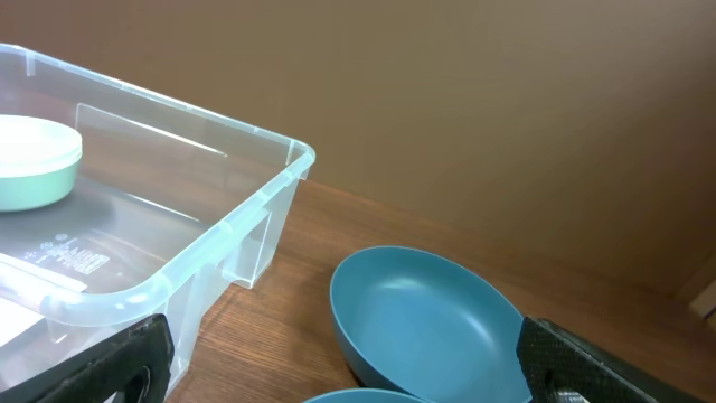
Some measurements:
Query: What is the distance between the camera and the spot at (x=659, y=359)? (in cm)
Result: about 44.4 centimeters
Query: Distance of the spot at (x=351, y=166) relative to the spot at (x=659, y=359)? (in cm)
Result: about 48.7 centimeters
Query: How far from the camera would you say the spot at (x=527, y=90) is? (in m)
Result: about 0.524 meters
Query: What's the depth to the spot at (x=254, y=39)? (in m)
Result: about 0.549 meters
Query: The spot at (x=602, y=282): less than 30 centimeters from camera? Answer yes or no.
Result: no
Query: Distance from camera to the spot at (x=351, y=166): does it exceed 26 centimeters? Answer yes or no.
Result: yes
